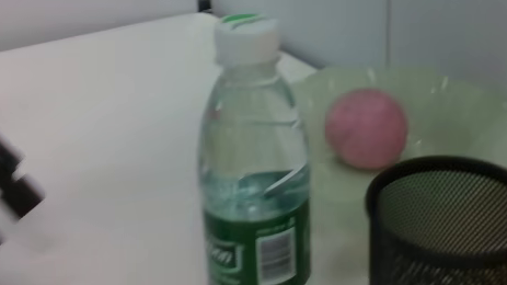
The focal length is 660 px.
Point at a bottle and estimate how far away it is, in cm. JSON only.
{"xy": [253, 147], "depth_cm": 33.2}
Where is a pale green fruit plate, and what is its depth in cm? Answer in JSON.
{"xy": [458, 118], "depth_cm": 54.1}
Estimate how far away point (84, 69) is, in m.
0.75
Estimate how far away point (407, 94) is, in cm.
57.0
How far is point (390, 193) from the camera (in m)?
0.34
